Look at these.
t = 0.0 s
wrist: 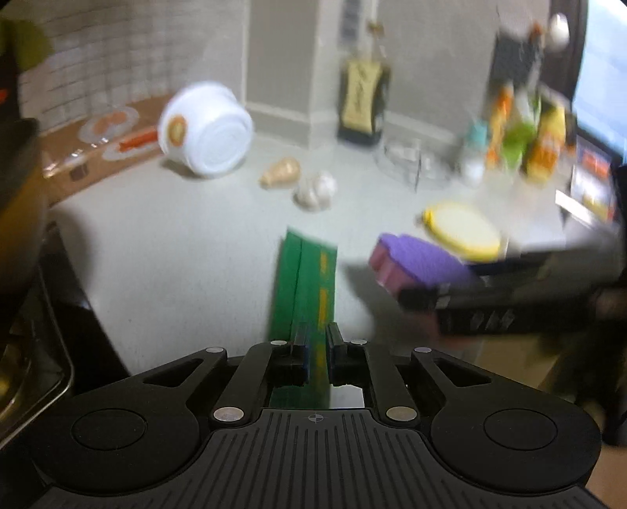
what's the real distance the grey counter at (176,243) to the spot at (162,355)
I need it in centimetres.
13.8cm
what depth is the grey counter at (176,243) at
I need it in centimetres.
29.5cm
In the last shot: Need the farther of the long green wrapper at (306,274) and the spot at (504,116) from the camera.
the spot at (504,116)
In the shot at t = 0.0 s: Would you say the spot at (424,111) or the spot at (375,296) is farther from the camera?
the spot at (424,111)
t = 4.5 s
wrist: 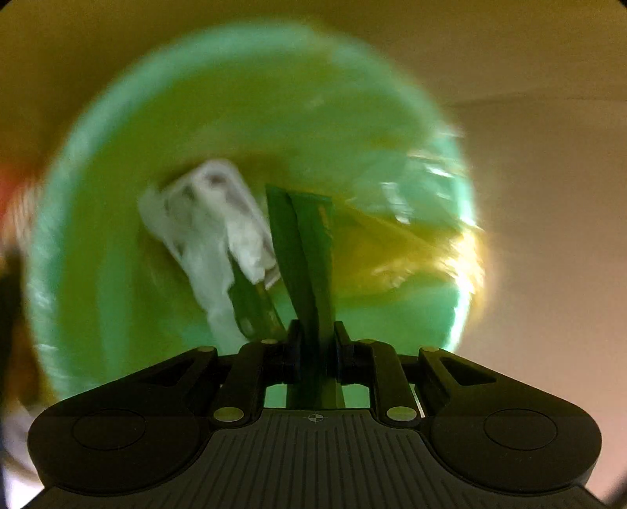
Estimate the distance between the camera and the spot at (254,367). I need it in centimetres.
8.0cm
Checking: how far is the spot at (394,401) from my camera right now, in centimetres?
6.3cm
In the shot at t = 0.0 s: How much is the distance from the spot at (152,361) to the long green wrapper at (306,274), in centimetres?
15.3cm
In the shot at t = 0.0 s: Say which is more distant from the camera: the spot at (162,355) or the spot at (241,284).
the spot at (241,284)
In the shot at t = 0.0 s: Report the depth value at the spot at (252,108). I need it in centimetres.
56.1cm
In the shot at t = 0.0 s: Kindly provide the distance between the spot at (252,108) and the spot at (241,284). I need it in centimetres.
46.3cm
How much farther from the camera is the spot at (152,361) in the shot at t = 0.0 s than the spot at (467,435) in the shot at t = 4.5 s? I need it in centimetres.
14.4cm
